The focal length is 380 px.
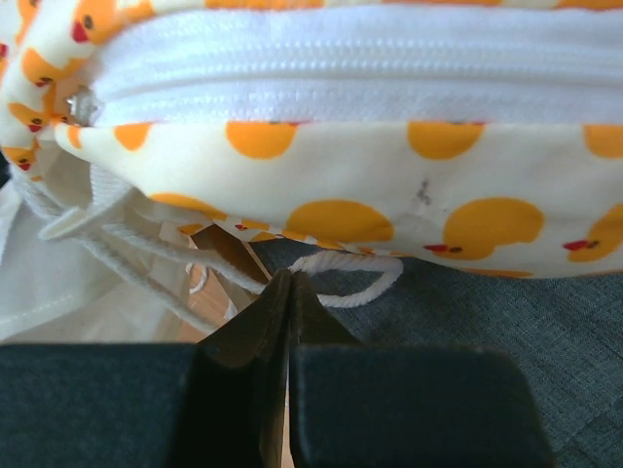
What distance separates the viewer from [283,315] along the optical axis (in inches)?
3.92

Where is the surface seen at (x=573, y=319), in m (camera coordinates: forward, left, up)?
(0.164, -0.116, -0.038)

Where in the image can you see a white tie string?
[385,281]

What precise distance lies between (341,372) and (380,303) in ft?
0.582

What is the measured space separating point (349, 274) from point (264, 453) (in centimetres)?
14.9

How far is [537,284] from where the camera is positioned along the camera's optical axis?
6.94 inches

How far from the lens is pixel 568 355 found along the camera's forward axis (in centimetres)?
16.0

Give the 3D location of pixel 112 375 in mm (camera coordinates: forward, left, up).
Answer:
(32, 17, -12)

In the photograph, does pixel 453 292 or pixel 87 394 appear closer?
pixel 87 394

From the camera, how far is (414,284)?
0.201m

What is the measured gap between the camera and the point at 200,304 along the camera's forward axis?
32.7 cm

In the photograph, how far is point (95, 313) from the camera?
0.165 meters

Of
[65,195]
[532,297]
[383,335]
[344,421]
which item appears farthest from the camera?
[383,335]

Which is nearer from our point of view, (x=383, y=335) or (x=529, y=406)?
(x=529, y=406)

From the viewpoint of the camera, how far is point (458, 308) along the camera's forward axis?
7.36 inches

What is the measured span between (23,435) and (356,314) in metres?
0.185

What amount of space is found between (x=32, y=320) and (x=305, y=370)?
13.8 centimetres

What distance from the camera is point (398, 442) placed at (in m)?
0.029
